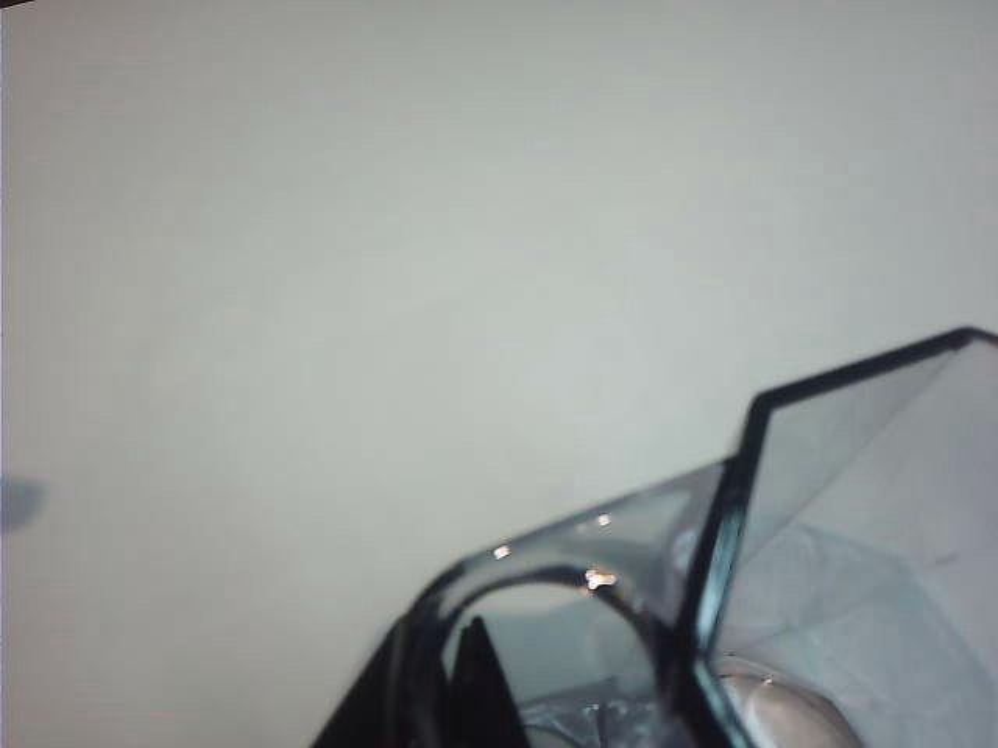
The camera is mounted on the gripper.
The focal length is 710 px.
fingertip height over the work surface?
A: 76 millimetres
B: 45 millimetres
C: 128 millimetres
A
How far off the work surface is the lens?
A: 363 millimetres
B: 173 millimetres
B
